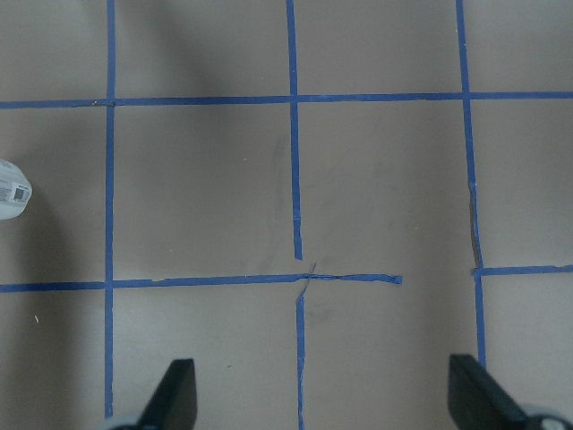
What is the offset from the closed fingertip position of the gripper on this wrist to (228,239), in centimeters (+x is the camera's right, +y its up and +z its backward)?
(-9.0, 2.7, -38.6)

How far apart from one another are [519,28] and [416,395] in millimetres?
523

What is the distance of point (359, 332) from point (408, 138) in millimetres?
269

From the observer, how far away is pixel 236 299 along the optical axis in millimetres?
544

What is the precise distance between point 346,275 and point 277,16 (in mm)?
360

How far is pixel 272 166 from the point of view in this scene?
0.553 m

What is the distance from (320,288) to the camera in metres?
0.550

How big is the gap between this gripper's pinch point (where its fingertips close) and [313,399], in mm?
426

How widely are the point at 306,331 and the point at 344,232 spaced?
0.460 ft

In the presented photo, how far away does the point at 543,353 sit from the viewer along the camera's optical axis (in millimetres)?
561

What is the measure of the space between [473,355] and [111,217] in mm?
513

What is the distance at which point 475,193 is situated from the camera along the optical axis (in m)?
0.565

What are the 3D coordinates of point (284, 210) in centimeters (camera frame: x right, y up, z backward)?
(-0.5, 0.7, -55.2)

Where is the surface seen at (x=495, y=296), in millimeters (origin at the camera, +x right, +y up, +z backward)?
(281, -108, -561)

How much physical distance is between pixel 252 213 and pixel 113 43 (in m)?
0.292

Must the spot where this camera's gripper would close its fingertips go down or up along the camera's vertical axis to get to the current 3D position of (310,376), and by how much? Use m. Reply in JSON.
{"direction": "down", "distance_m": 0.152}

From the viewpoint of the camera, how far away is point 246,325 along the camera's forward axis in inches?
21.41

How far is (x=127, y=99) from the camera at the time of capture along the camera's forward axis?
0.547 meters

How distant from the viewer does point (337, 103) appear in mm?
560

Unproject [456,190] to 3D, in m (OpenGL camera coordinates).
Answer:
(0.228, 0.035, -0.564)

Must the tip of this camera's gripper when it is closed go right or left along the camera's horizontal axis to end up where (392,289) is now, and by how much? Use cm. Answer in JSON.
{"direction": "right", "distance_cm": 12.8}

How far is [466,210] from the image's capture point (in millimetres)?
563
